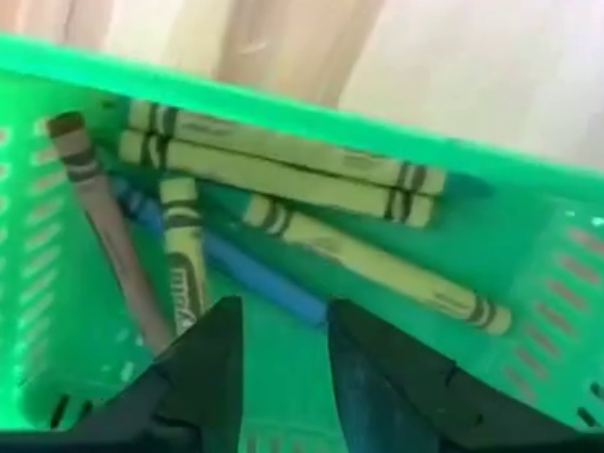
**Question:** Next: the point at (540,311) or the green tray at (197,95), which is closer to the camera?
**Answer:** The green tray at (197,95) sits closer.

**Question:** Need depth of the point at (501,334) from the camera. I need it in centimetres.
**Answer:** Around 15 centimetres.

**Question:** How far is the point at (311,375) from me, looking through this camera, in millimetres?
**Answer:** The point at (311,375) sits about 156 millimetres away.

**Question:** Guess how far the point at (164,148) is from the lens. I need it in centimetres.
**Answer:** Approximately 13 centimetres.

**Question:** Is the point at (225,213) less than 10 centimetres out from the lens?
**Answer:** no

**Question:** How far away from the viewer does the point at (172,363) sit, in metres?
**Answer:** Looks like 0.07 metres.

